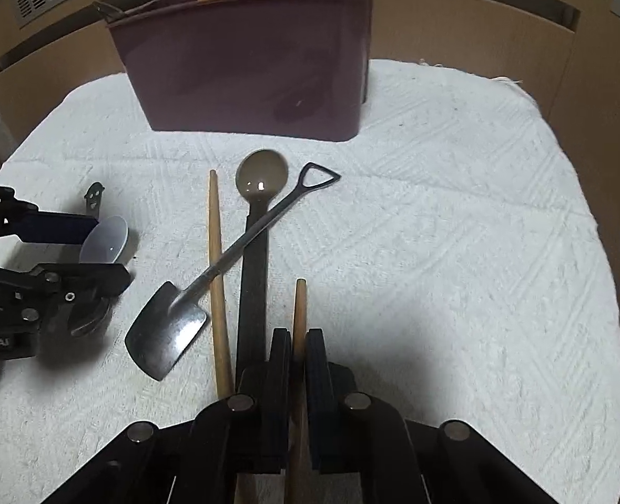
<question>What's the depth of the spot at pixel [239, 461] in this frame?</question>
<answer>61 millimeters.</answer>
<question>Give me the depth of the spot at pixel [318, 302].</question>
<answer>146 millimeters.</answer>
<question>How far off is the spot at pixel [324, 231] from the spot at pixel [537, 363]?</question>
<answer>129 millimeters.</answer>
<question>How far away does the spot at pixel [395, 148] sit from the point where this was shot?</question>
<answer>207 millimeters.</answer>
